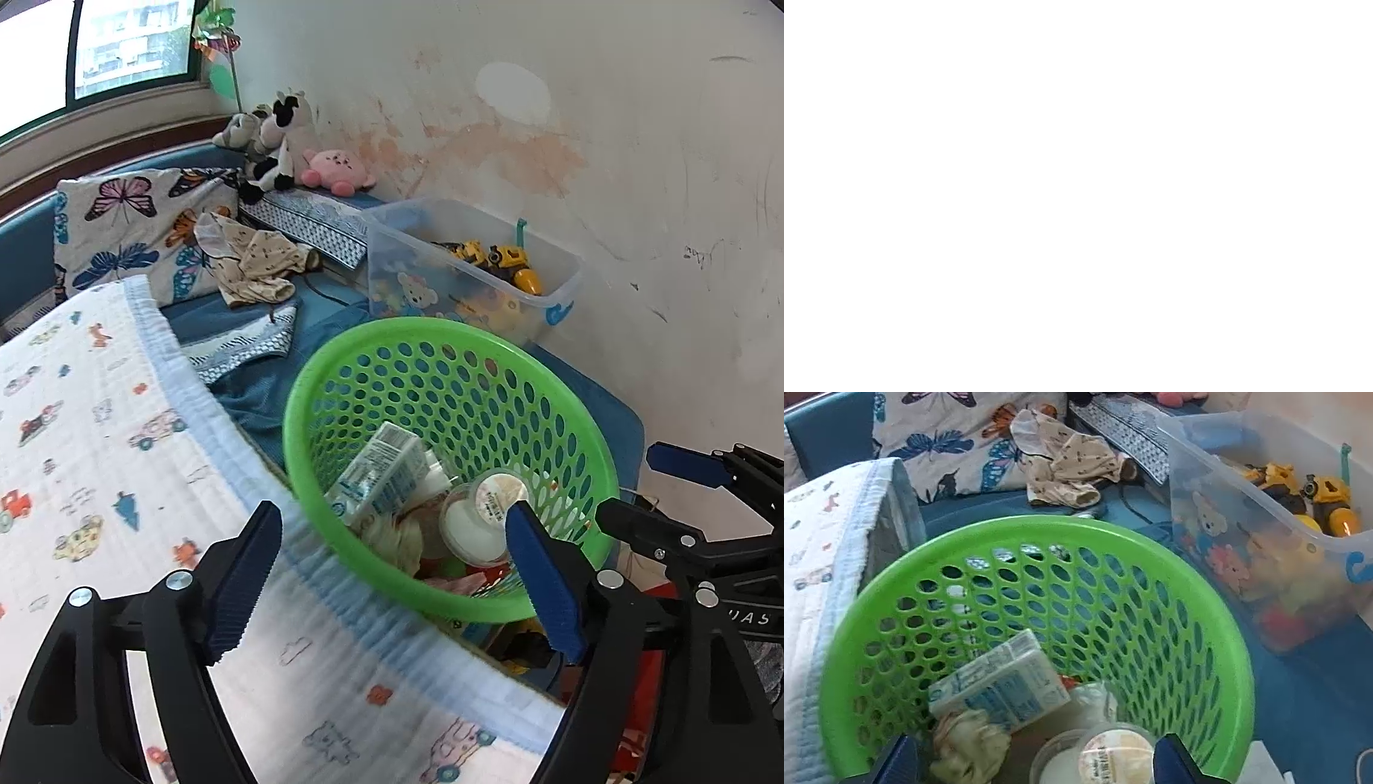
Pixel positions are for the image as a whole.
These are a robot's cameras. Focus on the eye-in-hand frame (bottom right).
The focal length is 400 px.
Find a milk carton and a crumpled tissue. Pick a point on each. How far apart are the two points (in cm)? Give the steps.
Milk carton: at (1000, 688), depth ≈ 32.5 cm
Crumpled tissue: at (971, 753), depth ≈ 30.5 cm
Gap in the image plane ≈ 5.5 cm
Depth gap = 32.5 - 30.5 = 2.0 cm
Distance = √(gap in the image plane² + depth gap²) = √(5.5² + 2.0²) = 5.9 cm
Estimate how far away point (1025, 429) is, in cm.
98.4
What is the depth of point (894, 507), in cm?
50.2
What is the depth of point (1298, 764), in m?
0.436
